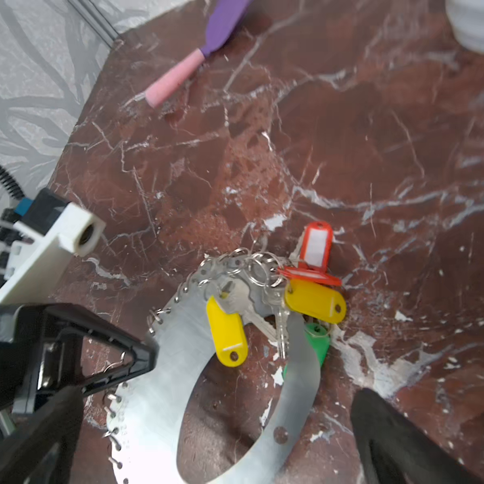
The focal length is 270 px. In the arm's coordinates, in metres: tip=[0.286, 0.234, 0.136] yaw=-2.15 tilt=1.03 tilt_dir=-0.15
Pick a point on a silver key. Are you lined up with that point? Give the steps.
Silver key: pixel (237, 303)
Going straight down, the gripper lands at: (311, 387)
Gap right in the picture ≈ -0.038 m
Gap up in the picture ≈ 0.053 m
Picture right, in the arm's axes = (cos(yaw), sin(yaw)) = (cos(-2.15), sin(-2.15)) = (-0.547, -0.837)
Picture up, in the arm's axes = (-sin(yaw), cos(yaw)) = (0.837, -0.547)
Move = gap right × picture right + gap up × picture up = -0.038 × (-0.547, -0.837) + 0.053 × (0.837, -0.547) = (0.065, 0.003) m
Goal = tip + move = (0.286, 0.234) + (0.065, 0.003) = (0.351, 0.237) m
Distance to move = √(0.065² + 0.003²) = 0.065 m
Lined up (within 0.02 m)? 0.065 ≥ 0.02, so no
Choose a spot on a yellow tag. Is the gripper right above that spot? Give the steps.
Yellow tag: pixel (312, 299)
Going straight down, the gripper lands at: (311, 387)
Gap right in the picture ≈ 0.013 m
Gap up in the picture ≈ 0.050 m
Picture right, in the arm's axes = (cos(yaw), sin(yaw)) = (cos(-2.15), sin(-2.15)) = (-0.547, -0.837)
Picture up, in the arm's axes = (-sin(yaw), cos(yaw)) = (0.837, -0.547)
Move = gap right × picture right + gap up × picture up = 0.013 × (-0.547, -0.837) + 0.050 × (0.837, -0.547) = (0.035, -0.038) m
Goal = tip + move = (0.286, 0.234) + (0.035, -0.038) = (0.321, 0.196) m
Distance to move = √(0.035² + (-0.038)²) = 0.052 m
Lined up (within 0.02 m)? 0.052 ≥ 0.02, so no
